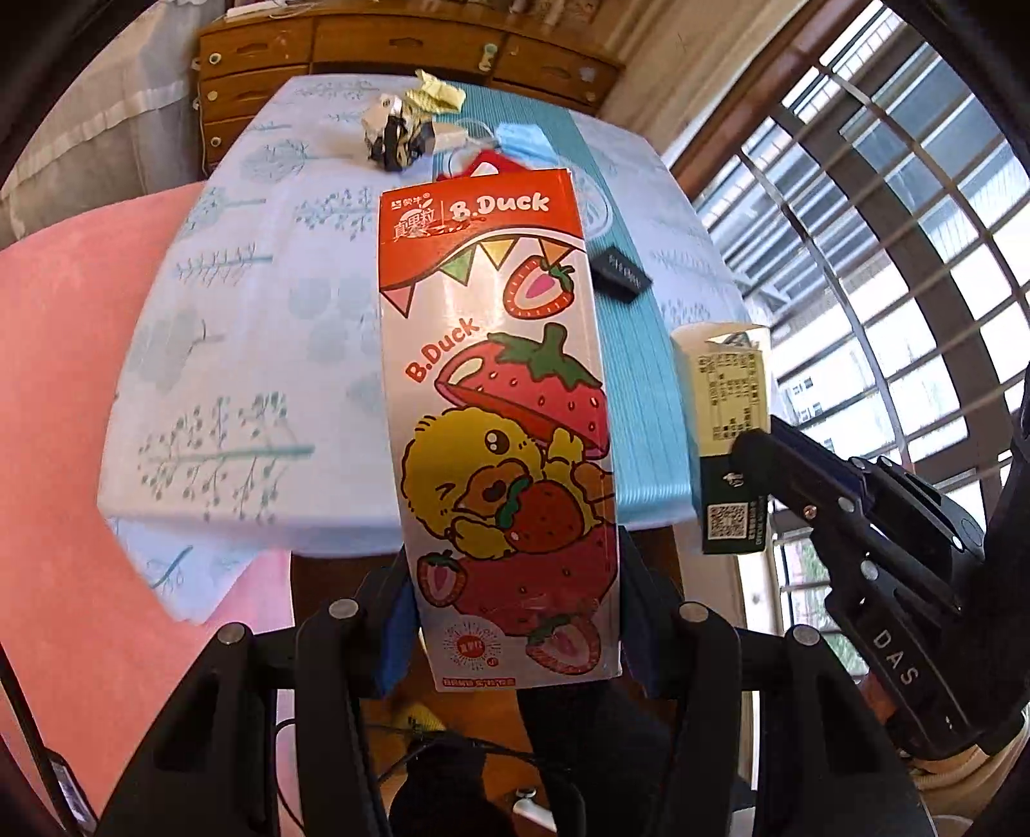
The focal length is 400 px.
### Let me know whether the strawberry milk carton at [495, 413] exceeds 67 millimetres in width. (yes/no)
no

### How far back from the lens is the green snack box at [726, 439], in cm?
13.1 centimetres

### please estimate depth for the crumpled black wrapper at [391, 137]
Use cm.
27.9 centimetres

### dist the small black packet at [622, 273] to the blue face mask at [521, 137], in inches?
9.1 inches

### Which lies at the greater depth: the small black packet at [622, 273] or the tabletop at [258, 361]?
the small black packet

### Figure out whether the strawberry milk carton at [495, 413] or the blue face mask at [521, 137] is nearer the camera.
the strawberry milk carton

